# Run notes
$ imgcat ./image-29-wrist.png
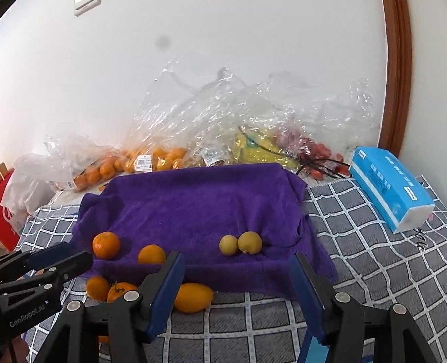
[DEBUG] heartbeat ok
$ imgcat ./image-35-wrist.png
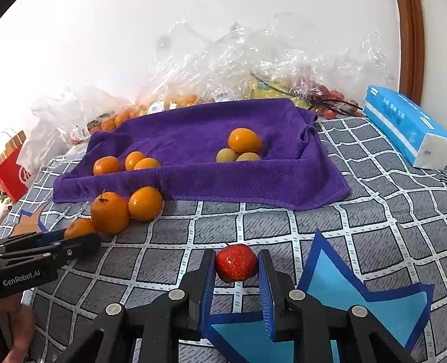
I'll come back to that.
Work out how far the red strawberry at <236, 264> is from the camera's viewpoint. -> 4.0 in
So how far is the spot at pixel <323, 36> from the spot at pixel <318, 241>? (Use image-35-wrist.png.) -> 19.2 in
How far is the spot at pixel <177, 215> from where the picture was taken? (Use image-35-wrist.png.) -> 7.9 in
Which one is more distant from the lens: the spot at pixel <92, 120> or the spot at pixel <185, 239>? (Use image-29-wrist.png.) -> The spot at pixel <92, 120>
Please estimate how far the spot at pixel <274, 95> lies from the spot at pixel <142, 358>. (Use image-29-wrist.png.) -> 13.8 in
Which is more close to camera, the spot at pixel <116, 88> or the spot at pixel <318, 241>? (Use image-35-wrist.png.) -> The spot at pixel <318, 241>
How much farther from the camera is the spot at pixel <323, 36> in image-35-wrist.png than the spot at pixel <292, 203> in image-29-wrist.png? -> 4.2 in
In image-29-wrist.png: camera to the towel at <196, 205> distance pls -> 13.2 in
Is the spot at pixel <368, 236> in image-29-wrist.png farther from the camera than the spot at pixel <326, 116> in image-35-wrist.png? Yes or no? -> No
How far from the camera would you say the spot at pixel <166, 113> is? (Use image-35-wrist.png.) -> 14.9 in
